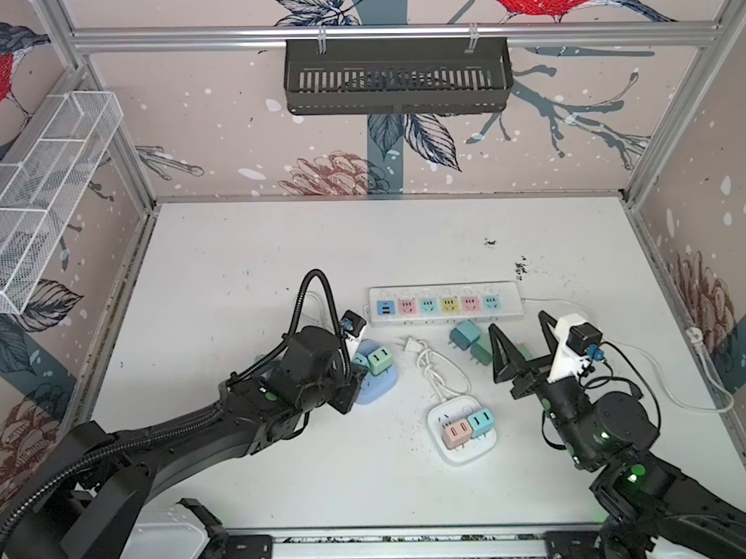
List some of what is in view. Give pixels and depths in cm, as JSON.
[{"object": "pink charger plug", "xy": [457, 434], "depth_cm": 79.9}, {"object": "dark teal charger plug", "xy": [465, 335], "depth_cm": 96.4}]
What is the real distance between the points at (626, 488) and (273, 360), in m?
0.46
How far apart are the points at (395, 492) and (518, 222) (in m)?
0.66
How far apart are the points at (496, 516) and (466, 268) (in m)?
0.48
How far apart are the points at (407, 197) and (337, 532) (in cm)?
76.9
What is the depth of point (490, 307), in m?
1.00
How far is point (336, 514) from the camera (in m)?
0.80
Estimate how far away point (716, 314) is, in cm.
98.2
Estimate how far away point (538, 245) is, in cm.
114.3
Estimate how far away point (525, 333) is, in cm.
99.6
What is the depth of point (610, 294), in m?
1.05
